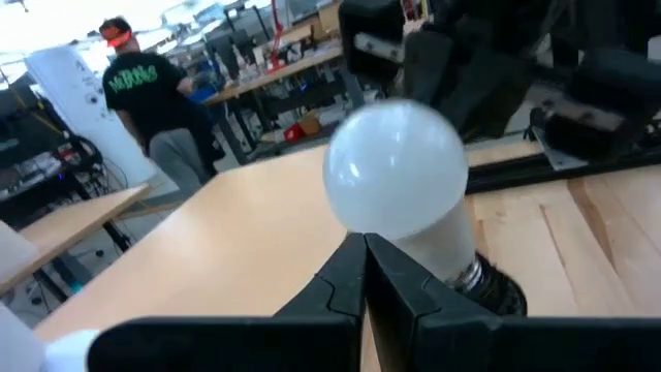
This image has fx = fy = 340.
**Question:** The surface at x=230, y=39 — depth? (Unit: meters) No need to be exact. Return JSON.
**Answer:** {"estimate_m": 2.56}

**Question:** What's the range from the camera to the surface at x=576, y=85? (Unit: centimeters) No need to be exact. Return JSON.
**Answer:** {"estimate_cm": 18}

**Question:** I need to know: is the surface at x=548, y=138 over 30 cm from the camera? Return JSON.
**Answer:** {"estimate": false}

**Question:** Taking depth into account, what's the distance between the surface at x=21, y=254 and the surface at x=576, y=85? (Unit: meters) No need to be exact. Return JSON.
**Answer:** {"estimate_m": 1.47}

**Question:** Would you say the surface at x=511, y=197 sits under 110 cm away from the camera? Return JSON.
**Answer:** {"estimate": true}

